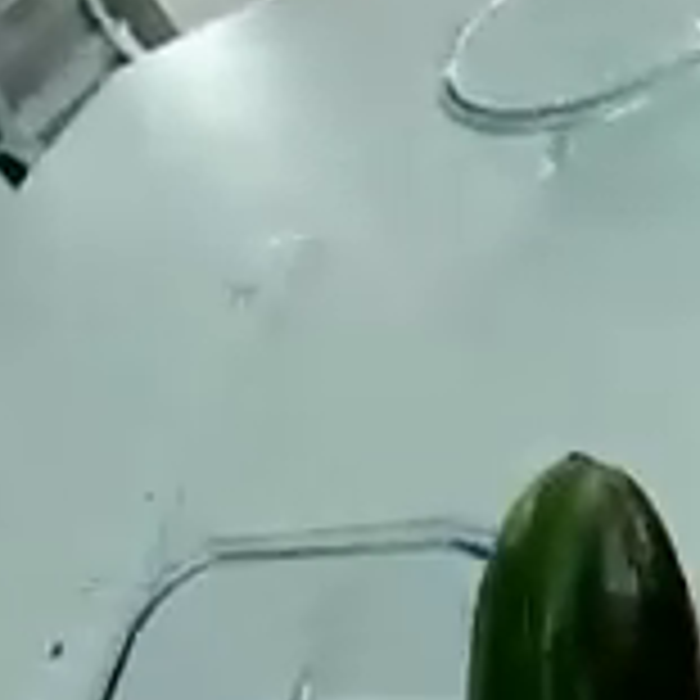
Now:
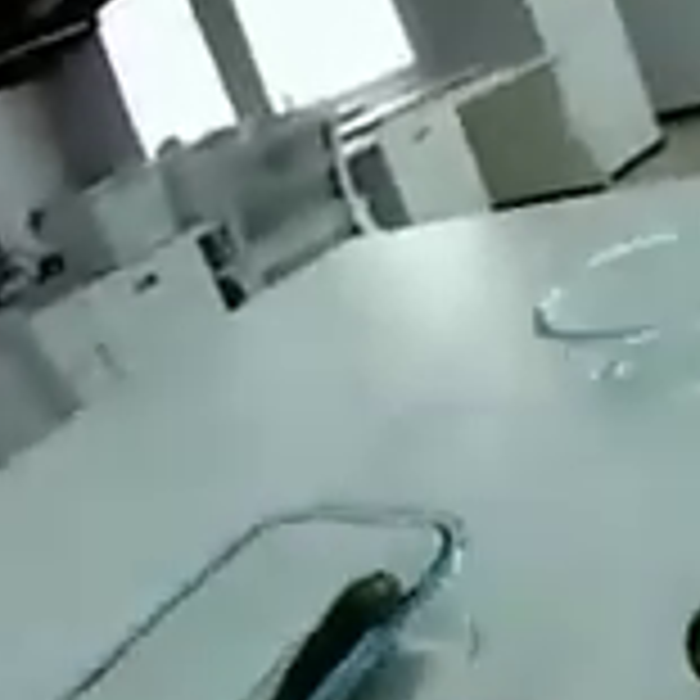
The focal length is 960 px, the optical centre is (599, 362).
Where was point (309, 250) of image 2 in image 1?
[82, 93]
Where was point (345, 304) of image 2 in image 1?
[153, 145]
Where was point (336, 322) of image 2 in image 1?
[148, 172]
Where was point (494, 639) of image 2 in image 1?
hidden
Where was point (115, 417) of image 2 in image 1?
out of view
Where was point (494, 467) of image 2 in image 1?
[439, 338]
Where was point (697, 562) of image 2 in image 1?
out of view
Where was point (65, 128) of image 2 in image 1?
out of view
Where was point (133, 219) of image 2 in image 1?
out of view
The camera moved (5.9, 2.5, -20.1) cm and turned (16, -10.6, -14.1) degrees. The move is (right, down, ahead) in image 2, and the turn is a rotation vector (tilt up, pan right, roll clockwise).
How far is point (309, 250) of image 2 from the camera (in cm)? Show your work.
Same point in image 1: (82, 93)
Lens distortion: too large to triangulate
Depth by eye ≈ 279.7 cm
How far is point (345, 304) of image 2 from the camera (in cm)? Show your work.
Same point in image 1: (153, 145)
Lens distortion: too large to triangulate
Depth by eye ≈ 102.2 cm
